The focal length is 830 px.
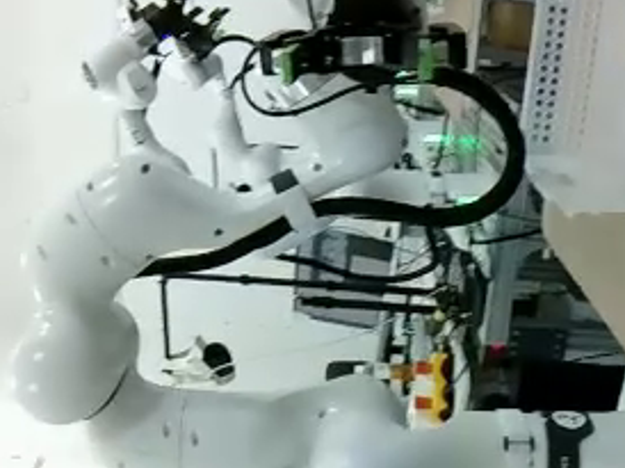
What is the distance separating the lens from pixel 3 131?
446.5cm

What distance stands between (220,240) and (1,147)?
13.391ft

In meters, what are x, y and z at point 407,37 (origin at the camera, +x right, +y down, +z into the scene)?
(0.068, -0.144, 0.589)

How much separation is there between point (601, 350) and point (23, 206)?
3548mm

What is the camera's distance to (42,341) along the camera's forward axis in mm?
757

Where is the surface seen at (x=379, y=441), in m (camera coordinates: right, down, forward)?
(0.066, 0.205, 0.795)

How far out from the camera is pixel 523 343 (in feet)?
6.451

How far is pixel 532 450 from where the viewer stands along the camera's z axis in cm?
82.0

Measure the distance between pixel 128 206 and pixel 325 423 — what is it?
0.305 meters

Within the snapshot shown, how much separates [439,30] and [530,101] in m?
0.254

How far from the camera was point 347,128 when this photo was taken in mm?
776

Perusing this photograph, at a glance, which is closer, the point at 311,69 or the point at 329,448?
the point at 311,69

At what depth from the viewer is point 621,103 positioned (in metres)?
0.609

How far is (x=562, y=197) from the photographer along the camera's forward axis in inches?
27.31

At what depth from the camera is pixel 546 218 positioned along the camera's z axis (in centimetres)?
97.5

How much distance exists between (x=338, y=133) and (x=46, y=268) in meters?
0.304

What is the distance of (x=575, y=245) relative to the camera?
85.0 centimetres

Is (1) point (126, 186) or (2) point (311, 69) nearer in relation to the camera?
(2) point (311, 69)

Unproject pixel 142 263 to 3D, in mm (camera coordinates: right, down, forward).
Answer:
(-165, 27, 790)

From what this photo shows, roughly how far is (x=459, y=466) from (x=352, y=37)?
0.451m
